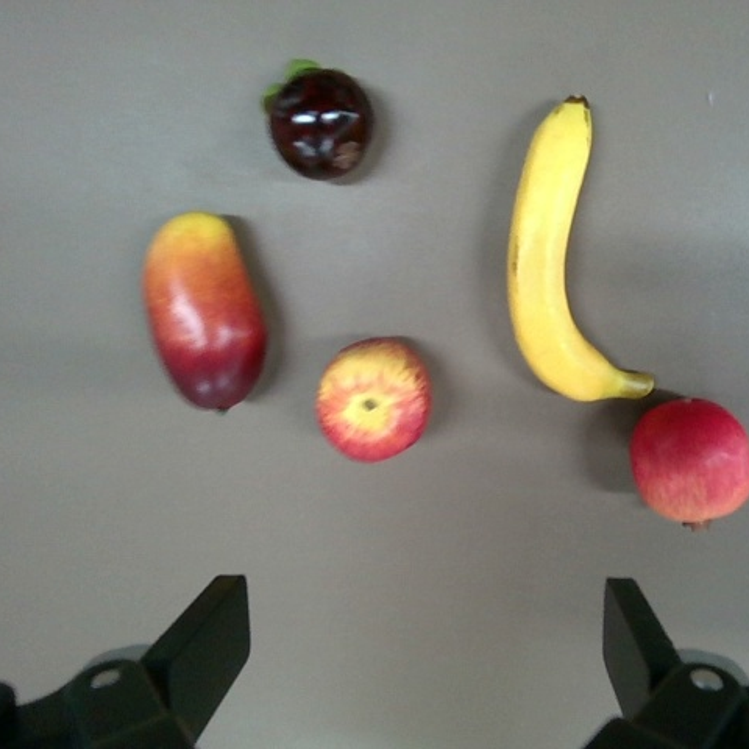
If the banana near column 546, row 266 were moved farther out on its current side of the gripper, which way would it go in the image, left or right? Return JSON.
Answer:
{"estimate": "right"}
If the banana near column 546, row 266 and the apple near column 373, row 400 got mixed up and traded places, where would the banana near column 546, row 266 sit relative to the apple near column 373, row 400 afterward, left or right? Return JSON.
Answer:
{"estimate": "left"}
